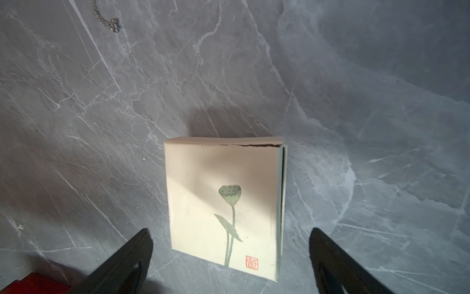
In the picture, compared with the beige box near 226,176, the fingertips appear lower.
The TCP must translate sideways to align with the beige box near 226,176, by 0.004 m to the left.
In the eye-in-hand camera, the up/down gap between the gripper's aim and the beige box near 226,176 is 0.017 m up.
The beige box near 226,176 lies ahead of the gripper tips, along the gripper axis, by 0.032 m.
